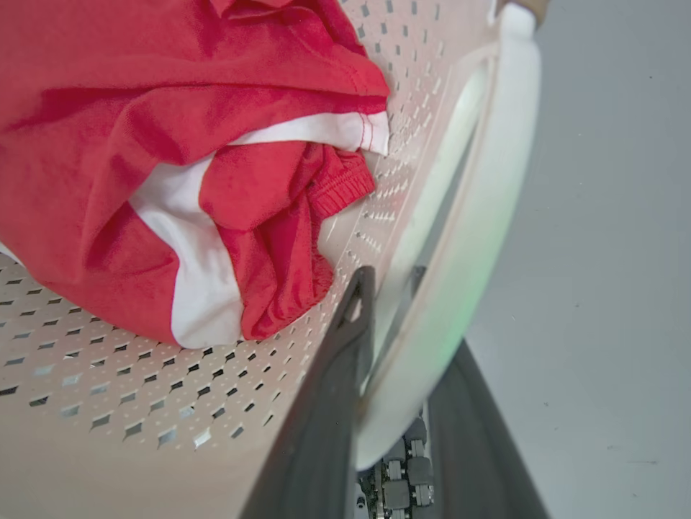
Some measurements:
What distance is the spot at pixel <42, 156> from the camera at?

169mm.

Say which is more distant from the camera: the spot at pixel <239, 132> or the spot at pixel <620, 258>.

The spot at pixel <620, 258>.

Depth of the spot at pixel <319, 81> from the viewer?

181mm.

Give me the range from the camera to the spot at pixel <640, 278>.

375mm.

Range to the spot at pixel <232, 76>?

173mm.

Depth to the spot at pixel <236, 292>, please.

192mm.

